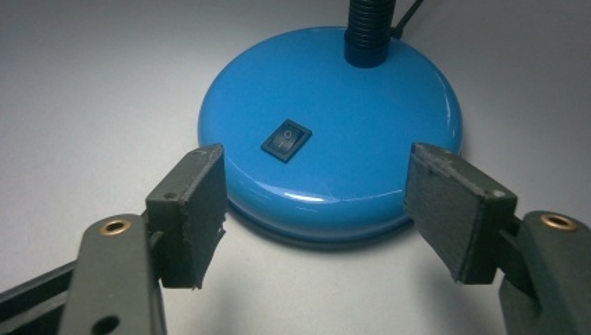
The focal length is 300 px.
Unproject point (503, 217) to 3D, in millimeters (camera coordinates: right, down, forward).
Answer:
(47, 11, 68)

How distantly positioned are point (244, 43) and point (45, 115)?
141 millimetres

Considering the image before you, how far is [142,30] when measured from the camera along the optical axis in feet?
0.80

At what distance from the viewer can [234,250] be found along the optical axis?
0.464ft

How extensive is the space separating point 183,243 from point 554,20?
0.29m

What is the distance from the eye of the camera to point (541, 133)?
0.17 m

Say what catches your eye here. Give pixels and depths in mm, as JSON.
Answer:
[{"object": "black rocker switch", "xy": [286, 140], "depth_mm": 142}]

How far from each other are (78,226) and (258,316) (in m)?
0.10

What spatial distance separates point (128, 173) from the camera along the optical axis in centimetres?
16.8

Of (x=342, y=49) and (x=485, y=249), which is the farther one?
(x=342, y=49)

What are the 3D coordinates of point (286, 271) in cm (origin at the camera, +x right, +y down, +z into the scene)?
(-0.4, 4.6, 13.5)

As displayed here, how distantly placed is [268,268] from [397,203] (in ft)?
0.21

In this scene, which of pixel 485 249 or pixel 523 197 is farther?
pixel 523 197

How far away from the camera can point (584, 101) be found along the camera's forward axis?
17.6 cm

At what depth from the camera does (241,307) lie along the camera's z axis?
0.420 ft

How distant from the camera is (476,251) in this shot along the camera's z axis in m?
0.07

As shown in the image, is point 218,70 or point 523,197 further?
point 218,70

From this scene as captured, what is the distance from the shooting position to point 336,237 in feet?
0.43
